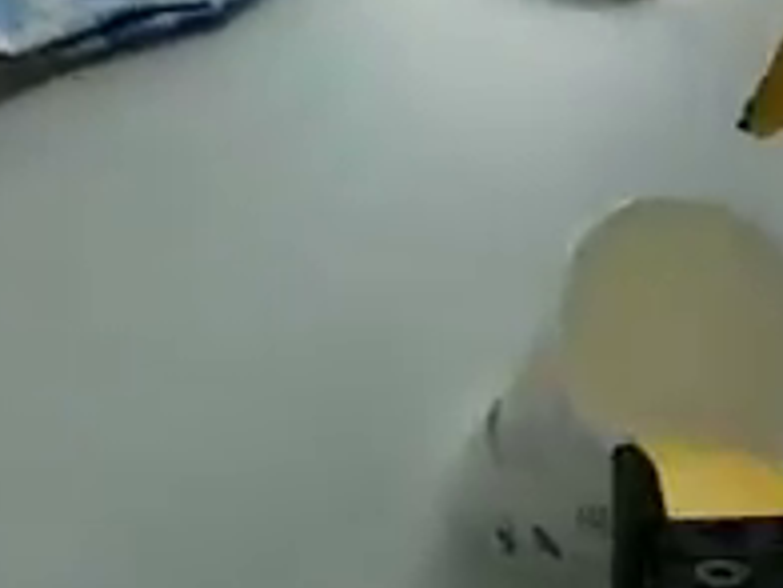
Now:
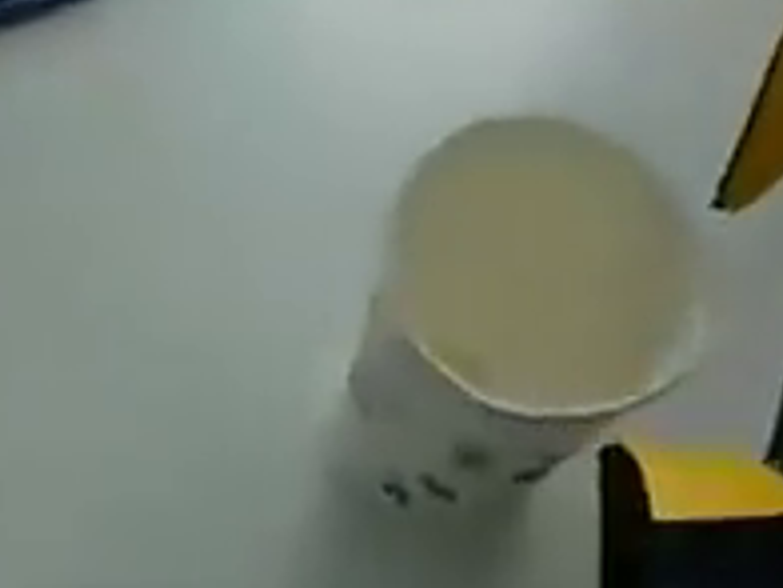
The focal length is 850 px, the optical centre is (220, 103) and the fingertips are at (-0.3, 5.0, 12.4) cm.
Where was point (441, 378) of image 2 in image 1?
[587, 441]
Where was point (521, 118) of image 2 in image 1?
[677, 200]
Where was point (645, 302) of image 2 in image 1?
out of view
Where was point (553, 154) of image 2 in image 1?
[712, 240]
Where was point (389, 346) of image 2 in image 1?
[545, 406]
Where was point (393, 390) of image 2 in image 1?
[537, 448]
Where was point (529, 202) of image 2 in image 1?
[692, 285]
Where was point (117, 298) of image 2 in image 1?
[243, 344]
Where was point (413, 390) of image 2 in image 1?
[556, 450]
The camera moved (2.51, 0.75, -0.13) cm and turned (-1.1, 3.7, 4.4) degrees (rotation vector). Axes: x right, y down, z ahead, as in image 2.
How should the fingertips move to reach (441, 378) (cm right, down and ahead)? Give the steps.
Match in image 1: (587, 441)
Lens distortion: too large to triangulate
Depth by eye: about 13.5 cm
Right of the camera: about 3.7 cm
Down from the camera: about 4.6 cm
From the fingertips = (right, down, depth) - fingertips = (3.7, 4.6, 13.5) - (-0.3, 5.0, 12.4) = (4.0, -0.4, 1.1) cm
Between the fingers? maybe
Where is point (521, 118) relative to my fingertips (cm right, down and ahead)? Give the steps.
Match in image 1: (677, 200)
Lens distortion: too large to triangulate
Depth by eye: about 17.0 cm
Right of the camera: about 6.3 cm
Down from the camera: about 0.3 cm
From the fingertips = (right, down, depth) - fingertips = (6.3, 0.3, 17.0) - (-0.3, 5.0, 12.4) = (6.6, -4.7, 4.6) cm
Between the fingers? no
